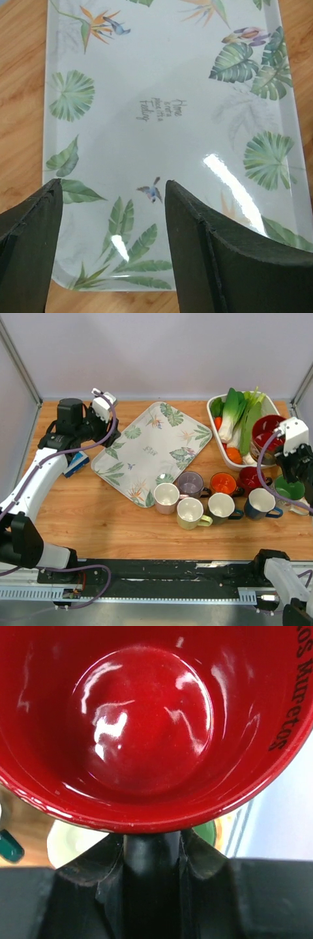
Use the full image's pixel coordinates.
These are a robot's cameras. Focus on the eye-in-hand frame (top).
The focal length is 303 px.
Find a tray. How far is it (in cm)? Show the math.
Position in the image: (163, 86)
Edges: (43, 137), (300, 133)
Size in the image = √((300 − 43)² + (137 − 133)²) = 257 px
Real size ≈ 31.3 cm
Distance from the camera = focal length × real size / size in the image = 303 × 31.3 / 257 = 36.9 cm
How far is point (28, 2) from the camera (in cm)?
44.2
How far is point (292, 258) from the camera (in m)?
0.06
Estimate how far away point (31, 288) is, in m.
0.09
